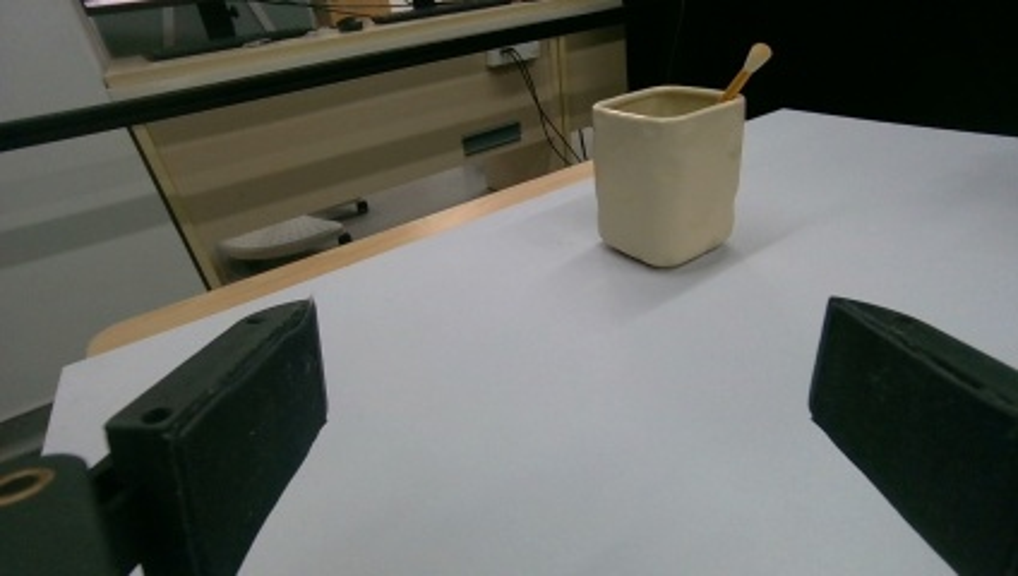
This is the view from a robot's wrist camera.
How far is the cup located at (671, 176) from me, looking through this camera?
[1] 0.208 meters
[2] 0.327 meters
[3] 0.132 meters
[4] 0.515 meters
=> [2] 0.327 meters
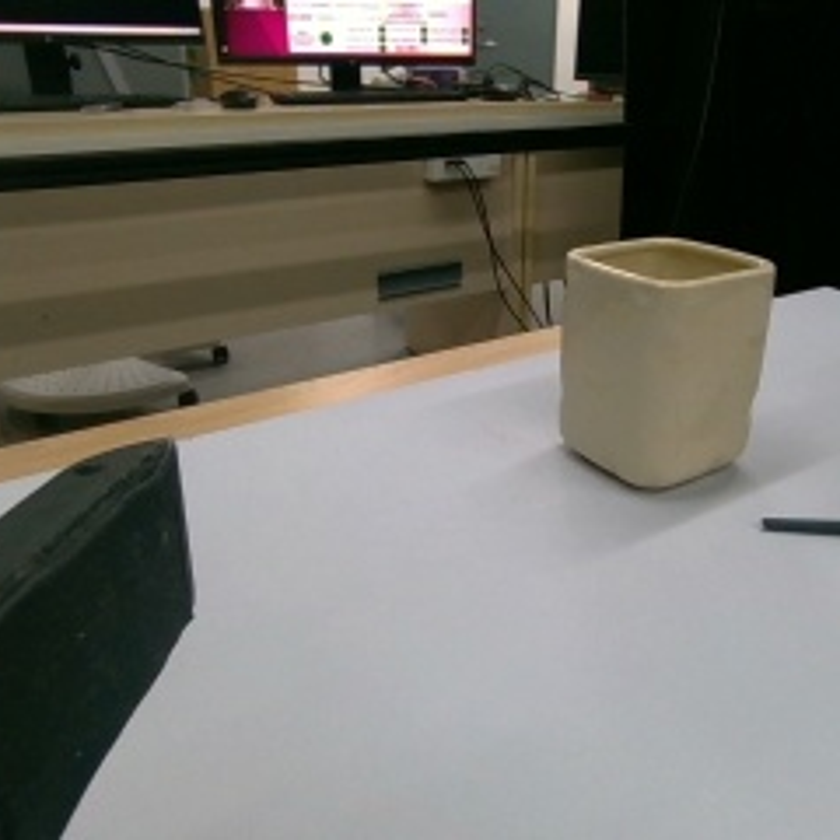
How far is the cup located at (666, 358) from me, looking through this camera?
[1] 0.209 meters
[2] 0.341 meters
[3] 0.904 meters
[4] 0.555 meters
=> [2] 0.341 meters
